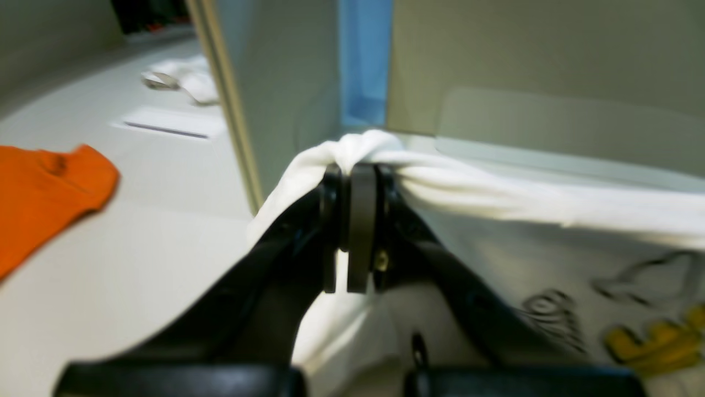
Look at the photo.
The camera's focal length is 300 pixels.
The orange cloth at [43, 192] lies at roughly fifty-one centimetres from the camera.
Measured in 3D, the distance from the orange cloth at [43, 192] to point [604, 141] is ninety-eight centimetres.
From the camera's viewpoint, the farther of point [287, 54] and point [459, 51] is point [459, 51].
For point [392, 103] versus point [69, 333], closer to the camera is point [69, 333].
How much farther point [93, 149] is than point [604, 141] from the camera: eleven centimetres.
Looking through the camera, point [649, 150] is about fifty-one centimetres away.
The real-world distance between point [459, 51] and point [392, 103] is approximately fifteen centimetres.
